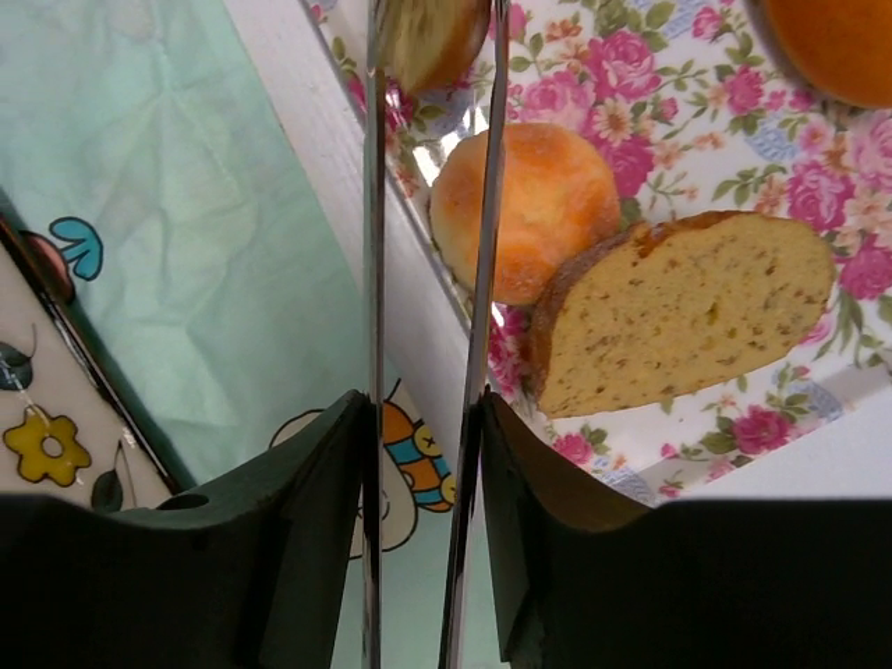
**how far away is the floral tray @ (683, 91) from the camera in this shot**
21.4 centimeters

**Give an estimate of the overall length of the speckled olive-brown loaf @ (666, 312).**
11.0 centimeters

